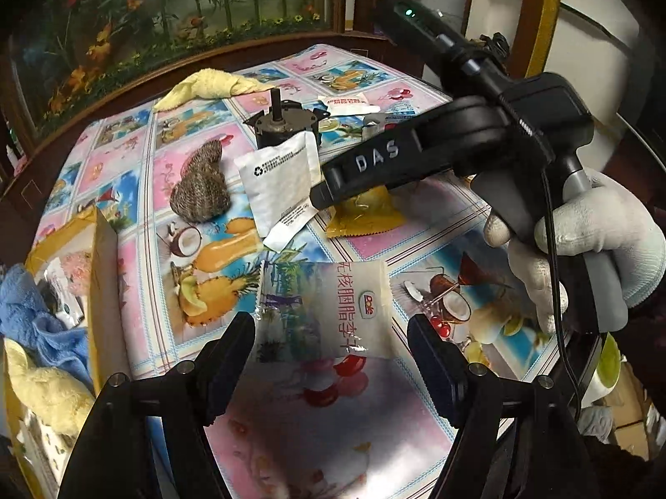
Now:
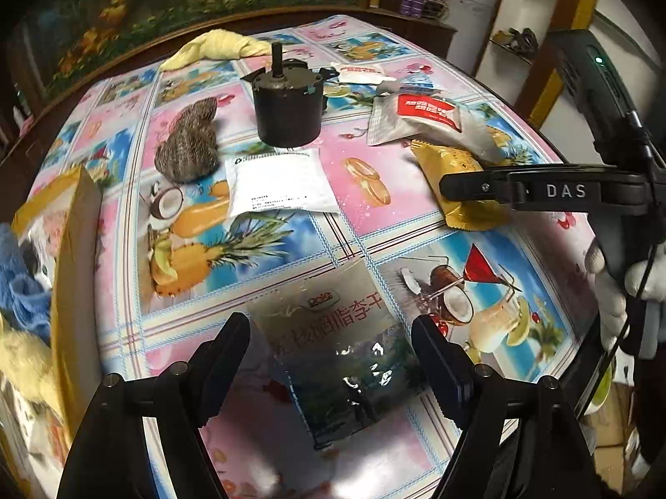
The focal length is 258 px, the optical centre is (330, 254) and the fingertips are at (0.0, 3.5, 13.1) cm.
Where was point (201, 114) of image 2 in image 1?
[210, 157]
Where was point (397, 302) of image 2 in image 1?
[404, 310]
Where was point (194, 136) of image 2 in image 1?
[209, 180]
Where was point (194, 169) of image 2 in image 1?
[211, 209]
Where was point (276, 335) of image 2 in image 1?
[304, 348]
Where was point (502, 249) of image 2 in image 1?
[490, 255]
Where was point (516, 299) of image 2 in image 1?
[507, 295]
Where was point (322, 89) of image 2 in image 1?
[317, 128]
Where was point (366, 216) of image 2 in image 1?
[369, 240]
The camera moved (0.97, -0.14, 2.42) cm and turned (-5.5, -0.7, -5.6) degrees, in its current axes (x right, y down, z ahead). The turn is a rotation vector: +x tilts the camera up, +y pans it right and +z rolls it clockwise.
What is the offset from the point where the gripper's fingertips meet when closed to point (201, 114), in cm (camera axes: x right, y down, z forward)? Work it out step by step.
Match in image 1: (210, 157)
Lens distortion: too large to triangulate
Depth ≈ 16.4 cm
Right of the camera ≈ -10.2 cm
Down from the camera ≈ -11.2 cm
From the fingertips = (right, down, depth) − fingertips = (-10.2, -11.2, 16.4) − (0.0, 3.5, 13.1) = (-10.2, -14.7, 3.3) cm
Between the fingers? no
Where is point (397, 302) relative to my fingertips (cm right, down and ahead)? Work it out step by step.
Match in image 1: (404, 310)
Lens distortion: too large to triangulate
Depth ≈ 14.3 cm
Right of the camera = (x − centre x) × depth / focal length = (397 − 330) × 14.3 / 258 = 3.7 cm
Down from the camera = (y − centre y) × depth / focal length = (302 − 254) × 14.3 / 258 = 2.7 cm
From the fingertips = (right, down, depth) − fingertips = (3.7, 2.7, 14.3) − (0.0, 3.5, 13.1) = (3.7, -0.8, 1.2) cm
Between the fingers? maybe
